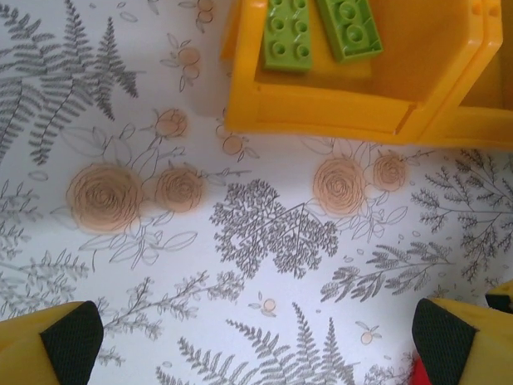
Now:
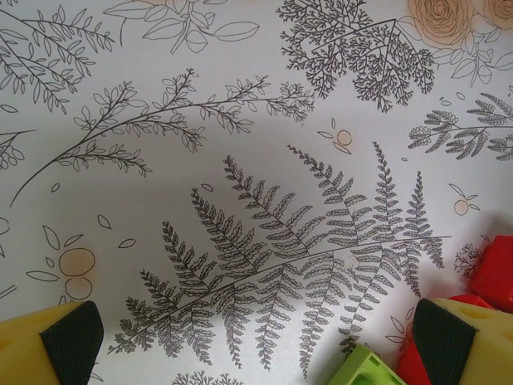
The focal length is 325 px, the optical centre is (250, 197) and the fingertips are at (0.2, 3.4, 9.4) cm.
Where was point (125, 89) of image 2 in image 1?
[100, 303]
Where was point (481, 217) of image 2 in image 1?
[383, 342]
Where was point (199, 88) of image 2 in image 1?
[155, 291]
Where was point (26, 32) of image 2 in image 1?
[23, 277]
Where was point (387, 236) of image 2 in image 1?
[308, 373]
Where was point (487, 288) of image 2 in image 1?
out of view
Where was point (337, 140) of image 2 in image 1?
[264, 308]
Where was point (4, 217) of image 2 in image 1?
out of view
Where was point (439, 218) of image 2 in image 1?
[349, 350]
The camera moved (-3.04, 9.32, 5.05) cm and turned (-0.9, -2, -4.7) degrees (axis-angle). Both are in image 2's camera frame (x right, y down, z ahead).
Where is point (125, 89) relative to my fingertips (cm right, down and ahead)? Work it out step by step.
Match in image 1: (100, 303)
Lens distortion: small
Corrected for the turn = (100, 303) rotated by (0.9, 2, 4.7) degrees = (106, 284)
Shift in y = 284 − 89 = 195 px
Pixels from centre = 284 − 197 = 87 px
Depth = (focal length × move down − pixels from centre × move ahead) ÷ shift = (325 × 9.32 − 87 × 5.05) ÷ 195 = (3029 − 439.35) ÷ 195 = 2589.65 ÷ 195 = 13.3 cm
Right of the camera = (x − centre x) × depth ÷ focal length = (125 − 250) × 13.3 ÷ 325 = -5.1 cm
Down from the camera = (y − centre y) × depth ÷ focal length = (89 − 197) × 13.3 ÷ 325 = -4.4 cm
Offset = (right, down, depth) − fingertips = (-5.1, -4.4, 13.3) − (0.2, 3.4, 9.4) = (-5.3, -7.8, 3.9) cm
Between the fingers? no
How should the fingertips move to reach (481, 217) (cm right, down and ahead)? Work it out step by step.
Match in image 1: (383, 342)
Lens distortion: small
Corrected for the turn = (383, 342) rotated by (0.9, 2, 4.7) degrees = (383, 349)
Shift in y = 349 − 217 = 132 px
Pixels from centre = 349 − 197 = 152 px
Depth = (focal length × move down − pixels from centre × move ahead) ÷ shift = (325 × 9.32 − 152 × 5.05) ÷ 132 = (3029 − 767.6) ÷ 132 = 2261.4 ÷ 132 = 17.1 cm
Right of the camera ≈ 12.3 cm
Down from the camera ≈ 1.1 cm
Offset = (right, down, depth) − fingertips = (12.3, 1.1, 17.1) − (0.2, 3.4, 9.4) = (12.1, -2.3, 7.7) cm
Between the fingers? no
